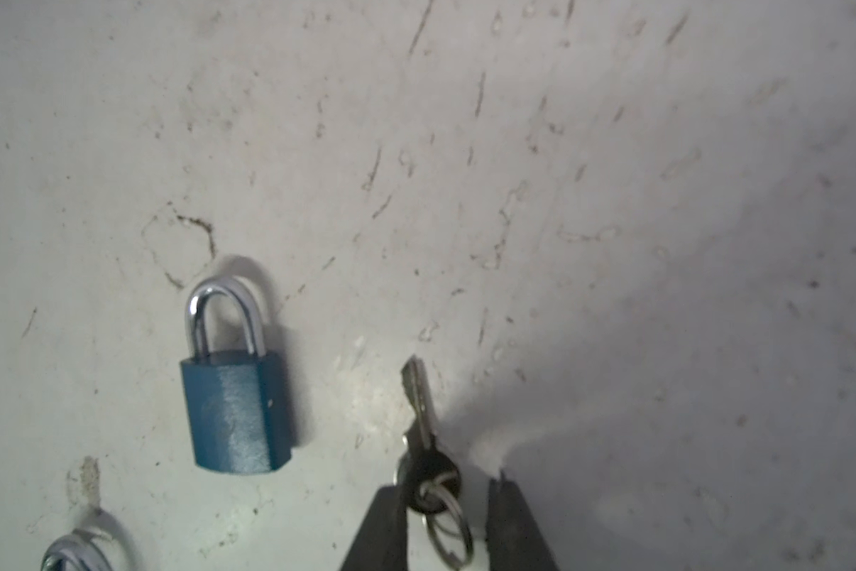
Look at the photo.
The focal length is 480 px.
Suppose the picture is rotated 270 degrees clockwise. Is the dark padlock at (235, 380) then in the bottom or top half?
A) bottom
B) top
A
Wedging a spacer between the small key at (424, 466) and the shackle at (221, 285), should it be placed just right or left of the shackle in the image?
A) right
B) left
A
If this photo were printed on thin paper and viewed from the front, which side would the dark padlock be on, right or left?
A) right
B) left
B
Turn the image a quarter turn anticlockwise: which of the shackle or the dark padlock is then nearer the left-hand edge?
A) the dark padlock
B) the shackle
B
After mirroring the image top-to-bottom, which would appear higher, the small key at (424, 466) or the shackle?
A) the shackle
B) the small key
B
Suppose the small key at (424, 466) is pushed on its right side, camera view. Does it slide toward the shackle?
A) yes
B) no
A
